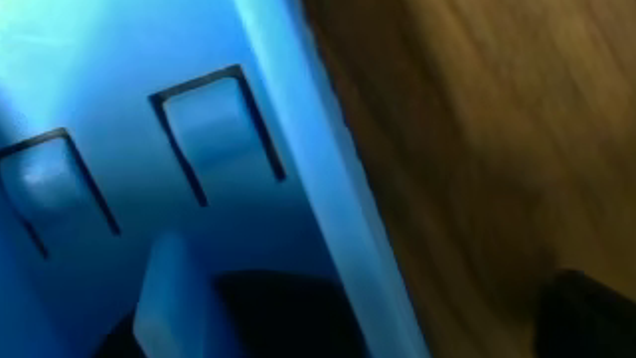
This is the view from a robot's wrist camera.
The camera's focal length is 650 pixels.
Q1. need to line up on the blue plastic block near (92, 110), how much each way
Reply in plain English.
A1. The horizontal and vertical correction to target the blue plastic block near (92, 110) is 2.0 centimetres to the left and 3.7 centimetres up.

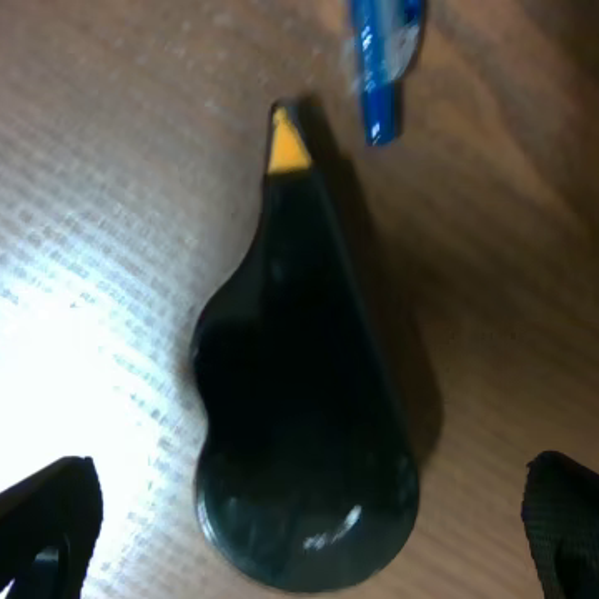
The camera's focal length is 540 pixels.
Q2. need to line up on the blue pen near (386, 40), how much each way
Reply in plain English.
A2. The horizontal and vertical correction to target the blue pen near (386, 40) is 1.5 centimetres to the right and 7.3 centimetres up.

